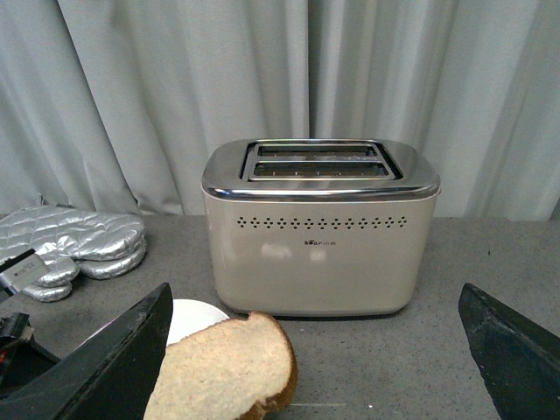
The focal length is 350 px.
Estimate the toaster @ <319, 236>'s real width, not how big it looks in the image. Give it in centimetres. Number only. 23.3
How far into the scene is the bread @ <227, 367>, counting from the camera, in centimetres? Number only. 28.7
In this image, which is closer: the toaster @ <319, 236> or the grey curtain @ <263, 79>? toaster
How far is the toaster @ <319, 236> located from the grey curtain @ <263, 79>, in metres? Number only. 0.294
